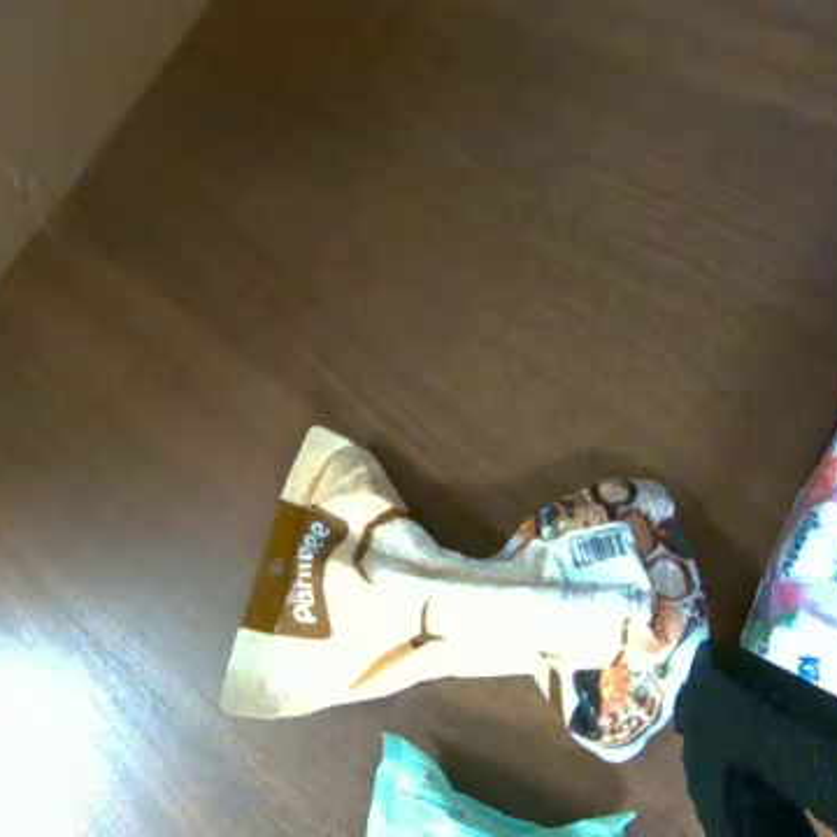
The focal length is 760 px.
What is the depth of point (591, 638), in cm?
32.4
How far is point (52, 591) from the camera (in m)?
0.478
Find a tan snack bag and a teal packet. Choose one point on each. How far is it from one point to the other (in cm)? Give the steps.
Tan snack bag: at (382, 614), depth ≈ 36.0 cm
Teal packet: at (408, 766), depth ≈ 34.7 cm
Difference across the image ≈ 6.8 cm
Depth difference = 36.0 - 34.7 = 1.3 cm
Total distance = √(difference across the image² + depth difference²) = √(6.8² + 1.3²) = 6.9 cm
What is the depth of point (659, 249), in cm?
40.4
